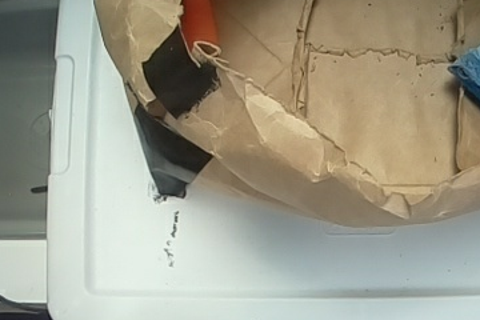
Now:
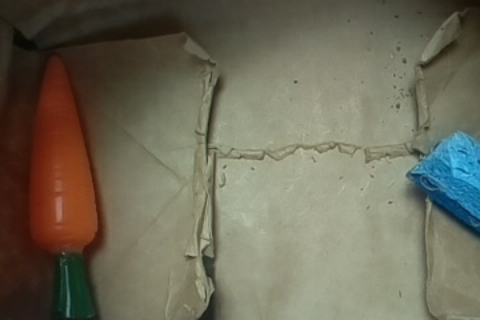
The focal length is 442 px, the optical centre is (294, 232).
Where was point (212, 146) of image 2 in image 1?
[308, 42]
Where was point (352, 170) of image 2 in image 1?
[406, 69]
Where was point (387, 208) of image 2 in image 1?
[429, 98]
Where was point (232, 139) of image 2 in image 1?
[322, 39]
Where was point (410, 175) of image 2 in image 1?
[450, 68]
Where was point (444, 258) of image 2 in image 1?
[470, 132]
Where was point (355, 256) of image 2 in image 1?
[405, 129]
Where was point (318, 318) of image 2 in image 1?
[375, 170]
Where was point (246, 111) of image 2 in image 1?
[332, 21]
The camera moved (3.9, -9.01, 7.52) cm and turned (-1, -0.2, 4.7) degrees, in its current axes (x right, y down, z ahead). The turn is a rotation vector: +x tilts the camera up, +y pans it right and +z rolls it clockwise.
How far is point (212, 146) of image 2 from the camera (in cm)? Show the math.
Same point in image 1: (308, 42)
Lens distortion: small
Corrected for the turn = (308, 42) rotated by (1, 0.2, -4.7) degrees = (294, 32)
Parallax in y = 32 − 146 = -114 px
Pixels from centre = 32 − 232 = -200 px
Depth = (focal length × move down − pixels from centre × move ahead) ÷ parallax = (442 × (-9.01) − (-200) × 7.52) ÷ (-114) = (-3982.42 − (-1504)) ÷ (-114) = -2478.42 ÷ (-114) = 21.7 cm
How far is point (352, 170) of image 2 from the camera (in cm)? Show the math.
Same point in image 1: (406, 69)
Lens distortion: small
Corrected for the turn = (406, 69) rotated by (1, 0.2, -4.7) degrees = (394, 51)
Parallax in y = 51 − 170 = -119 px
Pixels from centre = 51 − 232 = -181 px
Depth = (focal length × move down − pixels from centre × move ahead) ÷ parallax = (442 × (-9.01) − (-181) × 7.52) ÷ (-119) = (-3982.42 − (-1361.12)) ÷ (-119) = -2621.3 ÷ (-119) = 22.0 cm
